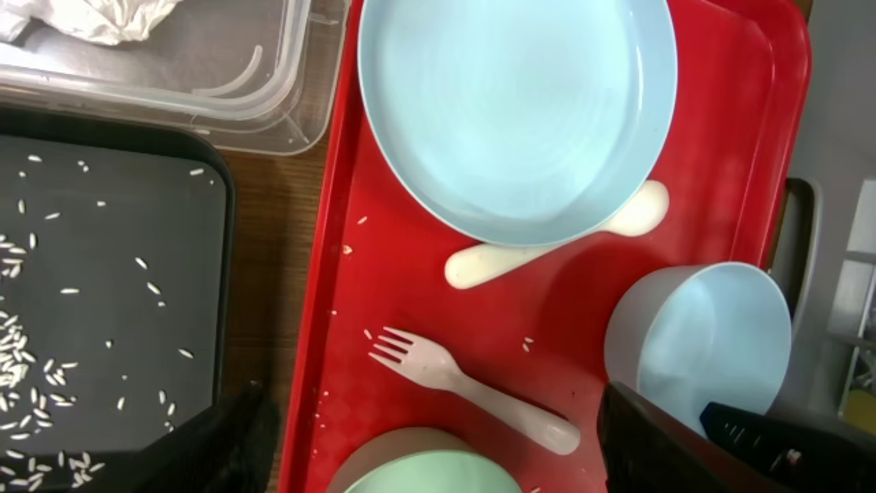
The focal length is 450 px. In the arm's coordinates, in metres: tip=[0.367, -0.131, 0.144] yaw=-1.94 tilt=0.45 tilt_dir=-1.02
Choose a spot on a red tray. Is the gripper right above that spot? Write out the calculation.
Red tray: pixel (378, 286)
Going straight down, the gripper lands at: (357, 282)
Offset right in the image ~ 0.011 m
Offset up in the image ~ -0.003 m
Image right, in the arm's axes = (cos(yaw), sin(yaw)) = (cos(-1.94), sin(-1.94)) = (-0.361, -0.933)
Image up, in the arm's axes = (-sin(yaw), cos(yaw)) = (0.933, -0.361)
Move = offset right * image right + offset up * image up = 0.011 * (-0.361, -0.933) + (-0.003) * (0.933, -0.361) = (-0.007, -0.009) m
New position = tip + move = (0.367, -0.131) + (-0.007, -0.009) = (0.360, -0.140) m
Length of the move = sqrt((-0.007)**2 + (-0.009)**2) = 0.011 m
Lined up (within 0.02 m)? 0.011 < 0.02, so yes
